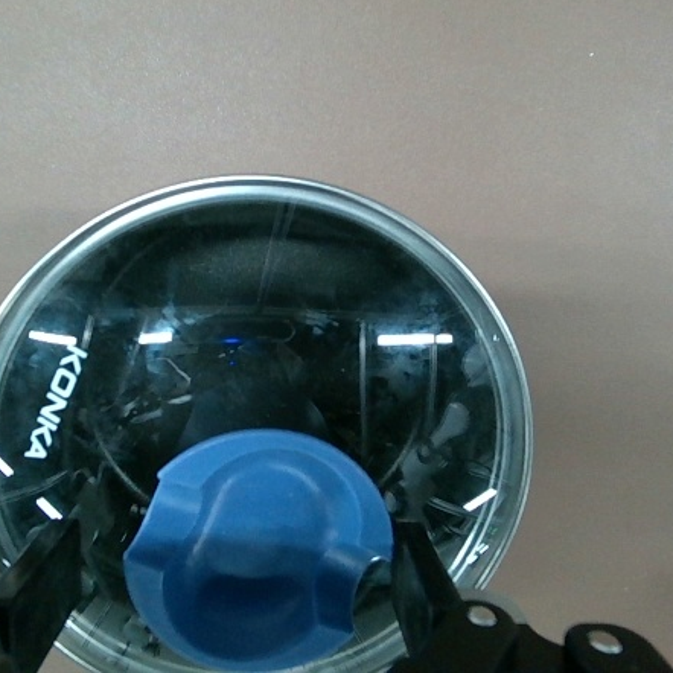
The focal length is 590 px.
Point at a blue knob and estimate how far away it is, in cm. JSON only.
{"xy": [256, 544], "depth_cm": 13.2}
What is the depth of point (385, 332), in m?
0.173
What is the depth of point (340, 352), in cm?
17.1
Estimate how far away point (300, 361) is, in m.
0.168
